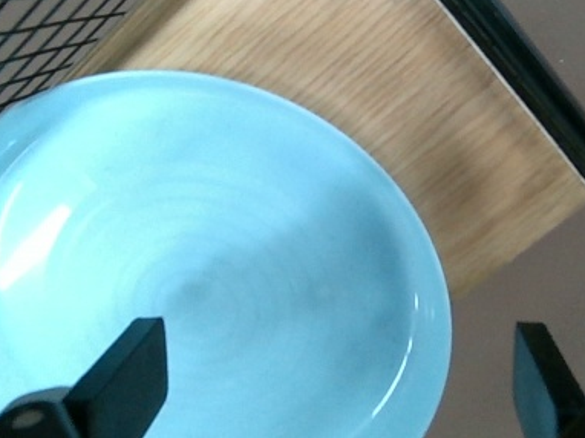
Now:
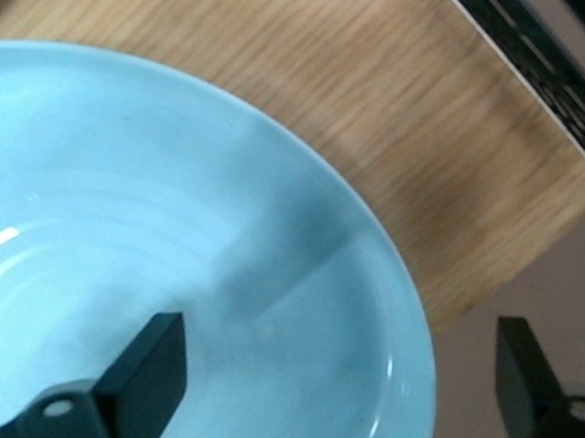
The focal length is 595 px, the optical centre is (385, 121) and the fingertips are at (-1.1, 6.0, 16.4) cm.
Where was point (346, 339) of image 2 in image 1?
[382, 302]
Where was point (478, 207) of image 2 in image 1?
[488, 203]
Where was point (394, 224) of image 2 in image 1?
[424, 213]
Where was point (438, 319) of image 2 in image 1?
[455, 288]
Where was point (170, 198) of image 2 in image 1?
[258, 186]
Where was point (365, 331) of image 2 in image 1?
[397, 297]
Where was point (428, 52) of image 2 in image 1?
[454, 85]
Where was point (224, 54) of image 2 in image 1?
[302, 81]
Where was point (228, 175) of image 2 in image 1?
[303, 171]
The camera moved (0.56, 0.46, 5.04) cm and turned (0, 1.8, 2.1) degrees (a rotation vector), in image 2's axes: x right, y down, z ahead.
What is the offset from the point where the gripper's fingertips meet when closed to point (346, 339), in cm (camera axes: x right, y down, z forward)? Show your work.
Match in image 1: (382, 302)
Lens distortion: small
Corrected for the turn = (382, 302) rotated by (0, -1.8, -2.1) degrees = (370, 302)
Disparity in y = 302 - 339 = -37 px
Pixels from centre = 302 - 121 = 181 px
Depth = (focal length * move down - pixels from centre * move ahead) / disparity = (595 * 0.46 - 181 * 5.04) / (-37) = (273.7 - 912.24) / (-37) = -638.54 / (-37) = 17.3 cm
Right of the camera = (x - centre x) * depth / focal length = (346 - 385) * 17.3 / 595 = -1.1 cm
Down from the camera = (y - centre y) * depth / focal length = (339 - 121) * 17.3 / 595 = 6.3 cm
From the fingertips = (right, down, depth) - fingertips = (-1.1, 6.3, 17.3) - (-1.1, 6.0, 16.4) = (0.0, 0.3, 0.9) cm
Between the fingers? maybe
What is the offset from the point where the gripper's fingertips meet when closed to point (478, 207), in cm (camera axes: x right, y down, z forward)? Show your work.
Match in image 1: (488, 203)
Lens distortion: small
Corrected for the turn = (488, 203) rotated by (0, -1.8, -2.1) degrees = (472, 199)
Disparity in y = 199 - 207 = -8 px, too small to triangulate
Estimated depth ≈ 16.4 cm
Right of the camera = (x - centre x) * depth / focal length = (478 - 385) * 16.4 / 595 = 2.6 cm
Down from the camera = (y - centre y) * depth / focal length = (207 - 121) * 16.4 / 595 = 2.4 cm
From the fingertips = (right, down, depth) - fingertips = (2.6, 2.4, 16.4) - (-1.1, 6.0, 16.4) = (3.7, -3.6, 0.0) cm
Between the fingers? no
